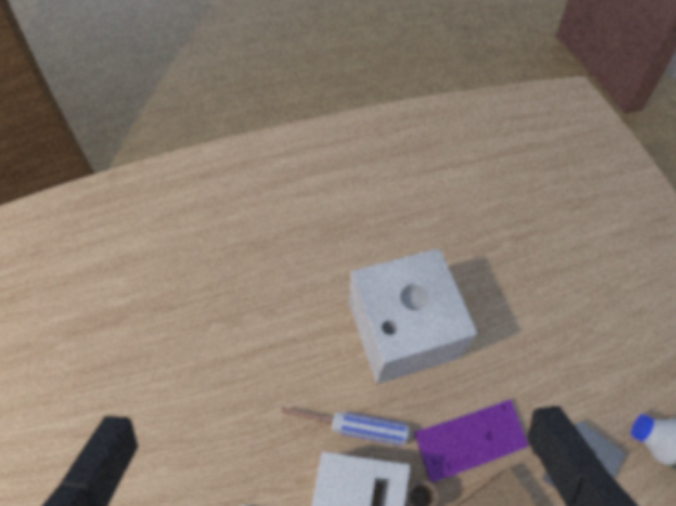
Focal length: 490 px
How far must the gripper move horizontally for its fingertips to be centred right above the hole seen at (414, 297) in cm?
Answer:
21 cm
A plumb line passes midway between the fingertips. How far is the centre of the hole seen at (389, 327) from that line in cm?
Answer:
17 cm
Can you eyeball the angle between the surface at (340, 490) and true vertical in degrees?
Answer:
90°
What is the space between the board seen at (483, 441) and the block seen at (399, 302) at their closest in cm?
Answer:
6 cm
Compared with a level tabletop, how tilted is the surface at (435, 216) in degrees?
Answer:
0°
